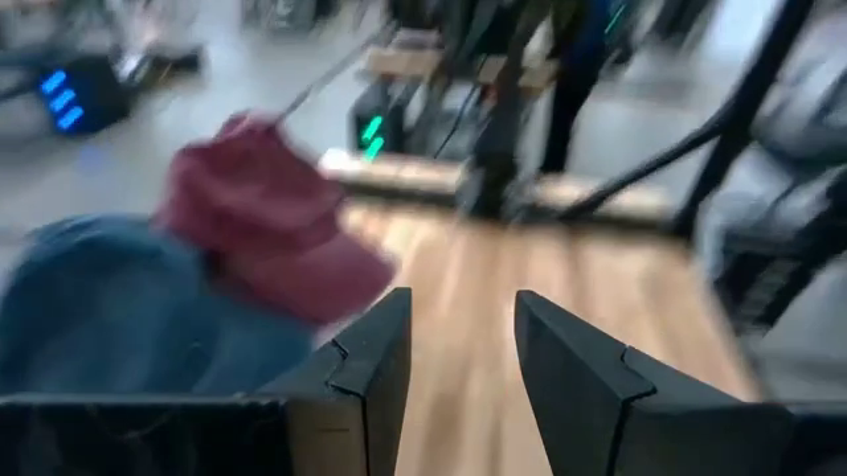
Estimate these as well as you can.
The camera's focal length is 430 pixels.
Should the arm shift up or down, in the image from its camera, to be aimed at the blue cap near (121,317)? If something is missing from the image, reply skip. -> down
